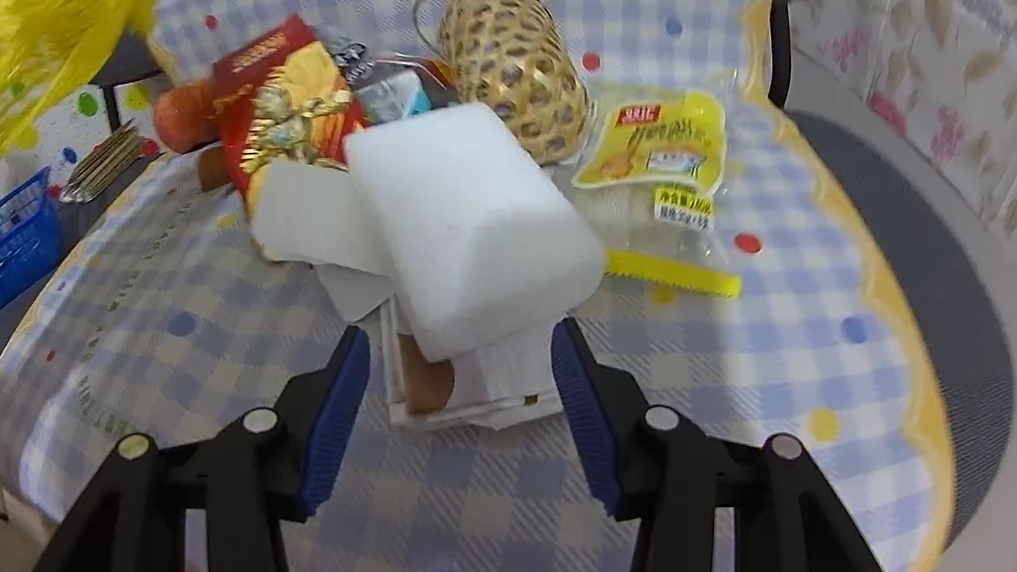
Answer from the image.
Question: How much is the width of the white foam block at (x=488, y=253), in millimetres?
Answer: 58

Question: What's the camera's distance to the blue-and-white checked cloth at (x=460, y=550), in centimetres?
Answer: 11.2

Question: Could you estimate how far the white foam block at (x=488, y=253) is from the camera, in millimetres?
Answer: 123

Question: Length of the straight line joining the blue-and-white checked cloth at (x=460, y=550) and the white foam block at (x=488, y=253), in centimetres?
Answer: 9.4

